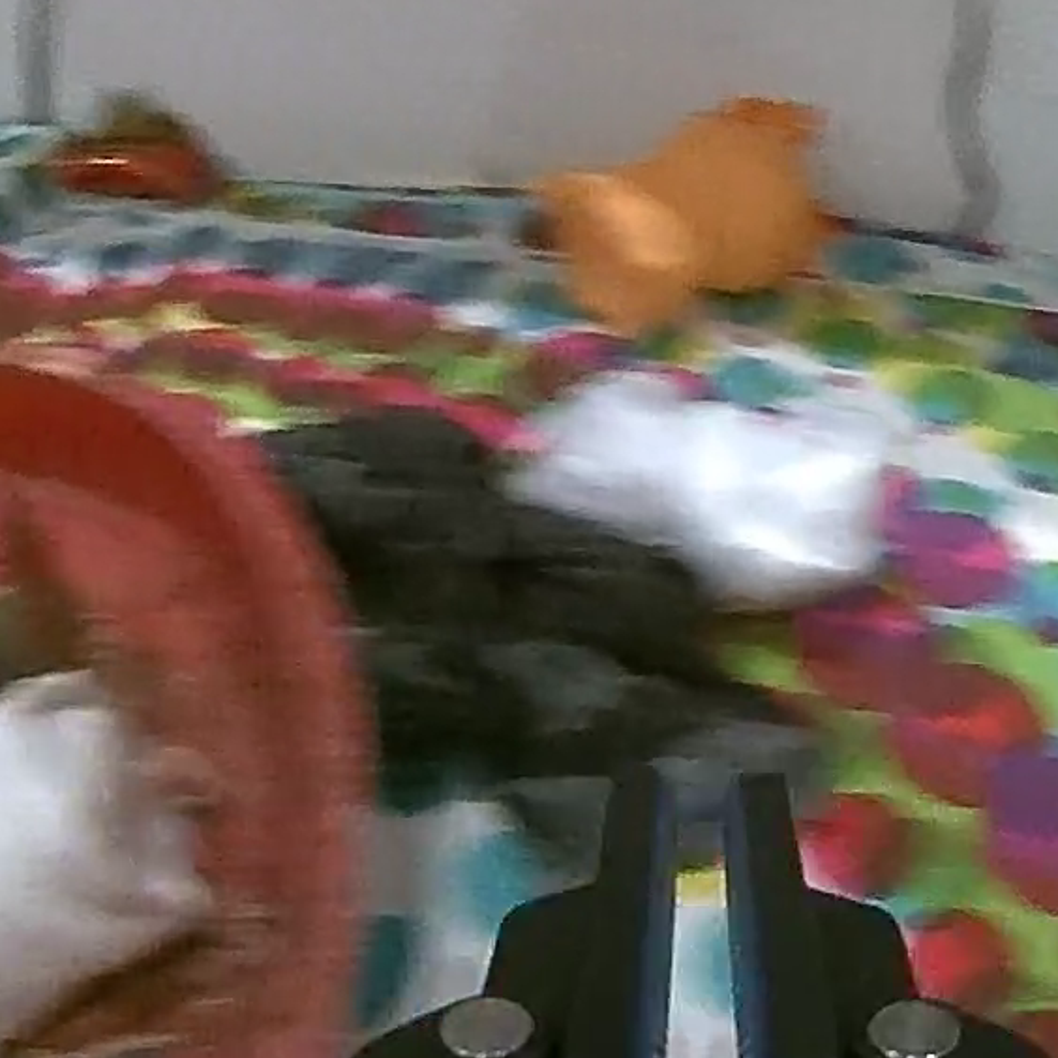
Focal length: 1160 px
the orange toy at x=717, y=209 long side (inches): 3
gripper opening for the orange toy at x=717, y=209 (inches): 2
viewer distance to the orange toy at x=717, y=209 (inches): 12
